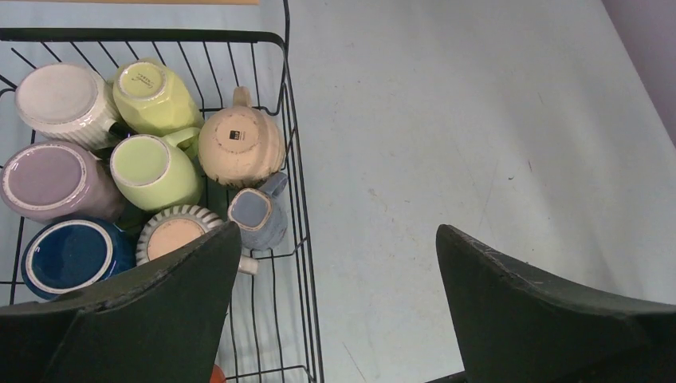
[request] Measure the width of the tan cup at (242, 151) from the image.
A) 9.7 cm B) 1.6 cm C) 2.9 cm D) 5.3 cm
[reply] A
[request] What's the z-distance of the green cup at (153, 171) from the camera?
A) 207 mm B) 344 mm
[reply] B
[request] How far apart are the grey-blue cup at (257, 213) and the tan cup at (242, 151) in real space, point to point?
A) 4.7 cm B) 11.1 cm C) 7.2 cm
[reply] C
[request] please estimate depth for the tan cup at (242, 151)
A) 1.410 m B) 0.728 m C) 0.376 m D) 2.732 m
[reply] C
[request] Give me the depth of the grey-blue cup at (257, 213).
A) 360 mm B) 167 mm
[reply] A
